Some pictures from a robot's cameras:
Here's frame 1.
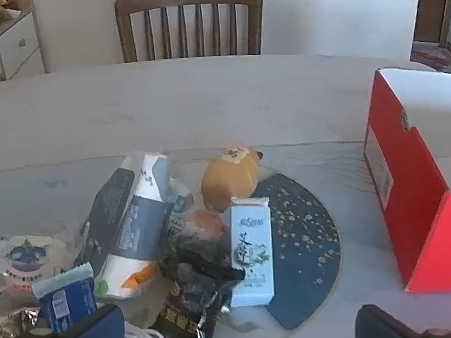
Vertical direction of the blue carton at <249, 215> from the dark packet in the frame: up
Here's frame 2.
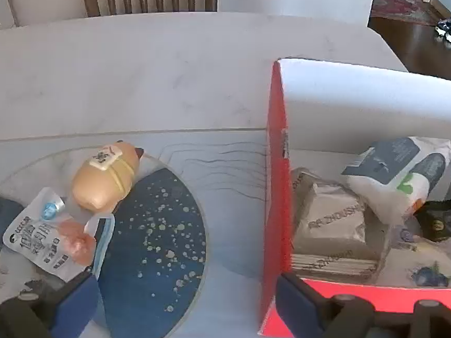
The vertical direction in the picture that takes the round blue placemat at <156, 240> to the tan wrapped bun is up.
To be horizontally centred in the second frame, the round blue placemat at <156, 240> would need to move right.
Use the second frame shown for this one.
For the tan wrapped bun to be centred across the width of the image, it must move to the right.
